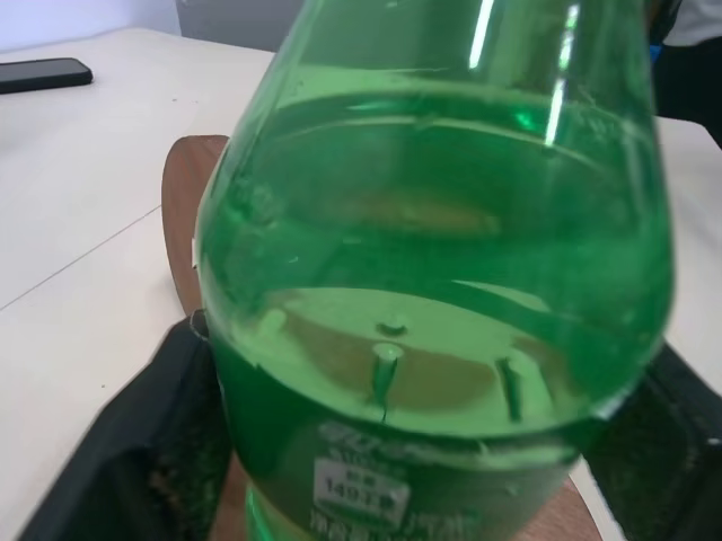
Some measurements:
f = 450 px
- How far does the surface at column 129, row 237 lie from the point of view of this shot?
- The surface at column 129, row 237 sits about 9.9 inches away.
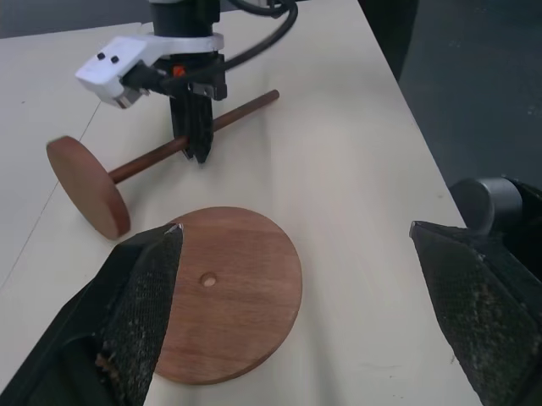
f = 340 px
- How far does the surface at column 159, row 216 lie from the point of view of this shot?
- The surface at column 159, row 216 sits about 12.1 inches away.
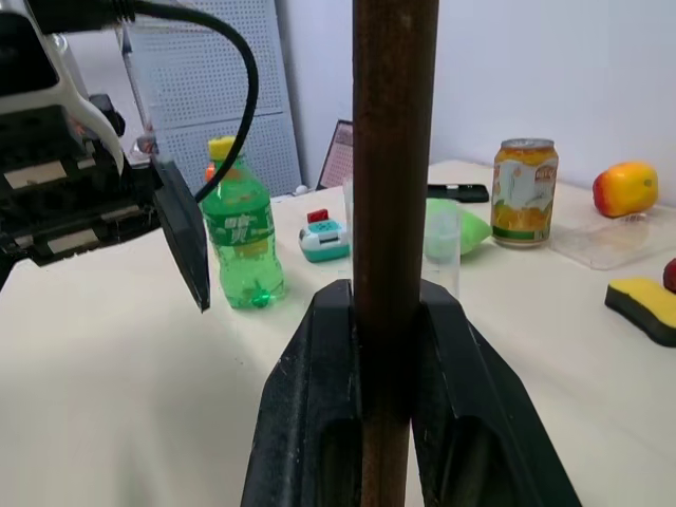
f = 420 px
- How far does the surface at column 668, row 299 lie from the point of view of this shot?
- The surface at column 668, row 299 sits about 12.6 inches away.
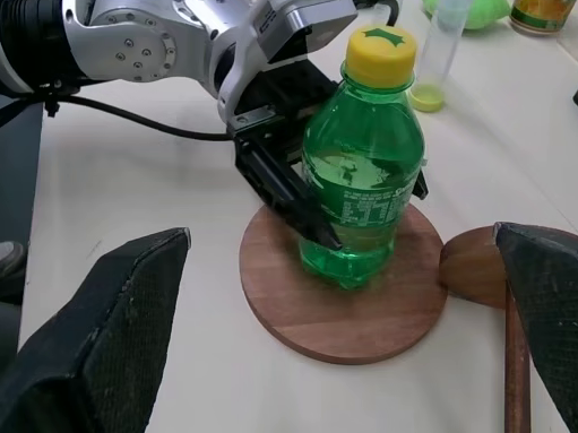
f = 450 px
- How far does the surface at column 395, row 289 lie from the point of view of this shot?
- The surface at column 395, row 289 sits about 11.3 inches away.
